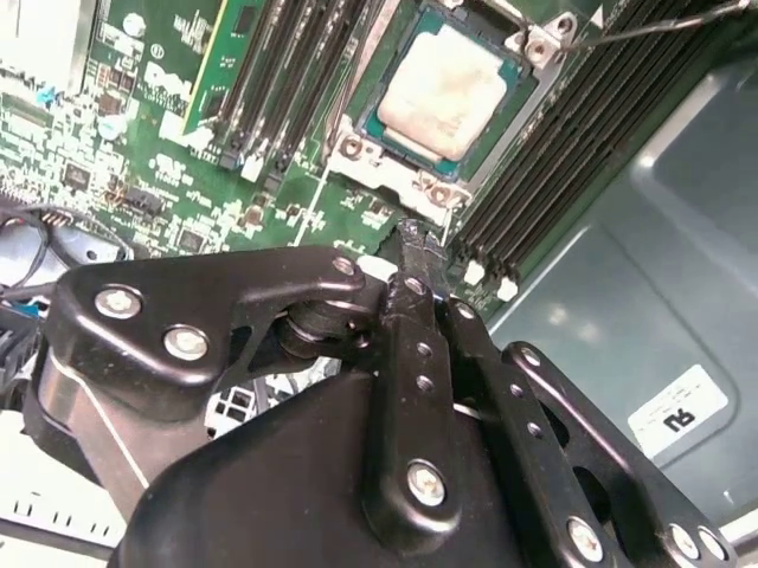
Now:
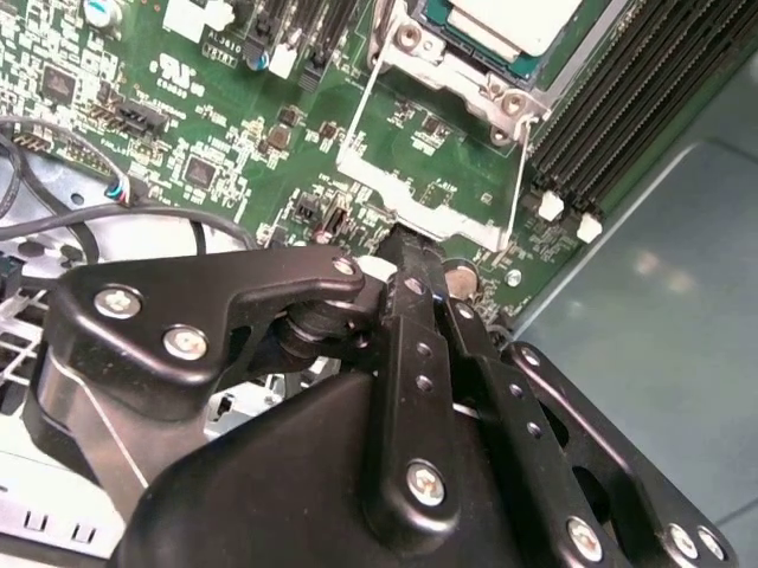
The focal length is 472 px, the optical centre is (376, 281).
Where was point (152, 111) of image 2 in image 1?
[151, 195]
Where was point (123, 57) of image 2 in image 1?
[128, 156]
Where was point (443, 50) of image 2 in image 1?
[381, 154]
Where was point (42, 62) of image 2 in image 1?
[64, 160]
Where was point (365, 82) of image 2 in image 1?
[320, 175]
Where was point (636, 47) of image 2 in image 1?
[538, 151]
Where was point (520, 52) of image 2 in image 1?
[442, 157]
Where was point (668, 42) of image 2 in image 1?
[563, 147]
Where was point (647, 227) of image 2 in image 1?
[553, 291]
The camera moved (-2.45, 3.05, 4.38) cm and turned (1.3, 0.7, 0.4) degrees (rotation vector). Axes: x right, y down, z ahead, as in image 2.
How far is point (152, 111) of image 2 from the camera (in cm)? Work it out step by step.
Same point in image 1: (151, 195)
Lens distortion: small
Without the rotation = (151, 195) rotated by (-1.3, -0.7, -0.4) degrees = (144, 207)
Parallax in y = 207 − 111 = 96 px
Pixels from centre = 207 − 281 = -74 px
Depth = (focal length × move down − pixels from centre × move ahead) ÷ parallax = (472 × 3.05 − (-74) × 4.38) ÷ 96 = (1439.6 − (-324.12)) ÷ 96 = 1763.72 ÷ 96 = 18.4 cm
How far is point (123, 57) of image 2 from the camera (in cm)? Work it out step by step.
Same point in image 1: (128, 156)
Lens distortion: small
Without the rotation = (128, 156) rotated by (-1.3, -0.7, -0.4) degrees = (121, 168)
Parallax in y = 168 − 57 = 111 px
Pixels from centre = 168 − 281 = -113 px
Depth = (focal length × move down − pixels from centre × move ahead) ÷ parallax = (472 × 3.05 − (-113) × 4.38) ÷ 111 = (1439.6 − (-494.94)) ÷ 111 = 1934.54 ÷ 111 = 17.4 cm
